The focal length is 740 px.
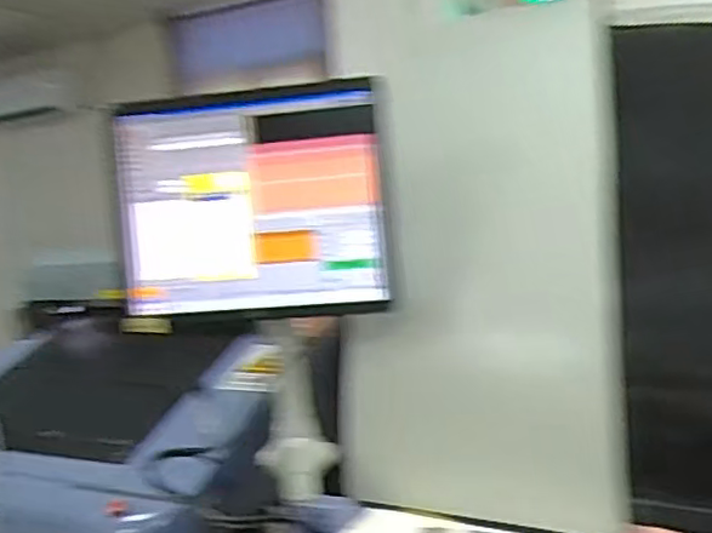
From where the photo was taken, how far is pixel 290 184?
98.3 cm

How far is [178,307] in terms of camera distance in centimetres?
102.4

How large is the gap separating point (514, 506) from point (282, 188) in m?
0.52

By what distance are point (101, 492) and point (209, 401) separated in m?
0.35

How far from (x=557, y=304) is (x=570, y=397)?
0.12 meters

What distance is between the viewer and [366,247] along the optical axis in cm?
97.8

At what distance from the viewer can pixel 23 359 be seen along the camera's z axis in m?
2.01

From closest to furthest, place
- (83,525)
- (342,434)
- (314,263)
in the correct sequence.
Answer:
(314,263) → (342,434) → (83,525)

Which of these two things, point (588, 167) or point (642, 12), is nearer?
point (588, 167)

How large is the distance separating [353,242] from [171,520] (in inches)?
36.68

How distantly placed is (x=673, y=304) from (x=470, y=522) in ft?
2.71

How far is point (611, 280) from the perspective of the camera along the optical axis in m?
0.97

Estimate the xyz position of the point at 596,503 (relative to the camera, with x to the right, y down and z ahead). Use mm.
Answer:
(298, 294, 937)

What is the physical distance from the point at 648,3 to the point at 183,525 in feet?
4.40

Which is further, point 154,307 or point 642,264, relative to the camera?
point 642,264

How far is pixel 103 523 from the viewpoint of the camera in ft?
5.06

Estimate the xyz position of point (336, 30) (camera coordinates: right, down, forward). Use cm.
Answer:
(-5.6, -67.3, 212.2)

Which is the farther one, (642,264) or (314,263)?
(642,264)

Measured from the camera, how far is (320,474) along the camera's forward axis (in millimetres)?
1062

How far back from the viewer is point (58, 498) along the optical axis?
145.7cm

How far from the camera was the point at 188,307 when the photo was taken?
1012 millimetres

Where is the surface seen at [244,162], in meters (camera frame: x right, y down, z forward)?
(-0.149, -0.138, 0.985)

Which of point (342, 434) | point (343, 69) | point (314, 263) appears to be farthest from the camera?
point (343, 69)
